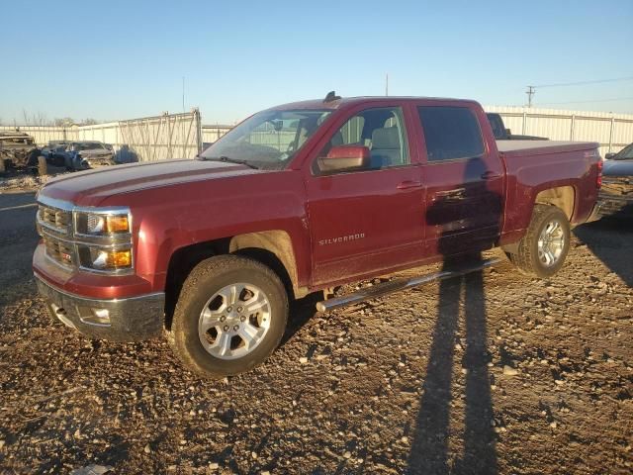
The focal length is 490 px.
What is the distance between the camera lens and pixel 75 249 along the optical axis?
321 cm

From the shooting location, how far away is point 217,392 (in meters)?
3.37

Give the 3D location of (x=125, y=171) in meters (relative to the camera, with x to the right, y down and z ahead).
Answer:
(-1.50, -0.51, 3.84)

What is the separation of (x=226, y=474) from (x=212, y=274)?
1.27 meters

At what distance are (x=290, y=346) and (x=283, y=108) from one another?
226 cm

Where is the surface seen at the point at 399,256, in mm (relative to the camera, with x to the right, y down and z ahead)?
(726, 170, 4320)

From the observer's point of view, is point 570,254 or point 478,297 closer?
point 478,297

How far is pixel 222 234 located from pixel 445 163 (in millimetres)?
2285

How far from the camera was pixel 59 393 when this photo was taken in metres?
3.37

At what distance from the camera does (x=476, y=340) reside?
158 inches

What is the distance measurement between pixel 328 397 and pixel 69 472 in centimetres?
155

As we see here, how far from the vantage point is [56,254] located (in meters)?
3.55

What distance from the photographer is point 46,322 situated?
4.56 m

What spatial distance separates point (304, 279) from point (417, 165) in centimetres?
147

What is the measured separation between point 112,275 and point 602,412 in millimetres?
3164

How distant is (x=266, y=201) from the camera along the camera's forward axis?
11.4 ft

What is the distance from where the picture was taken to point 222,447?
2.77 meters

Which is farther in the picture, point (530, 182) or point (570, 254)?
point (570, 254)

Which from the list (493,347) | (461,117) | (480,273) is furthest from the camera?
(480,273)

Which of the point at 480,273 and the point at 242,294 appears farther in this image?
the point at 480,273

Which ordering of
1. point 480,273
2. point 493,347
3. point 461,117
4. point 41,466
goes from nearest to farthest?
point 41,466, point 493,347, point 461,117, point 480,273

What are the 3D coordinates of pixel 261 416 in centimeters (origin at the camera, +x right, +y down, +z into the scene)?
(-34, 112, 308)

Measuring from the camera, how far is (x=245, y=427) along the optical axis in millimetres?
2959
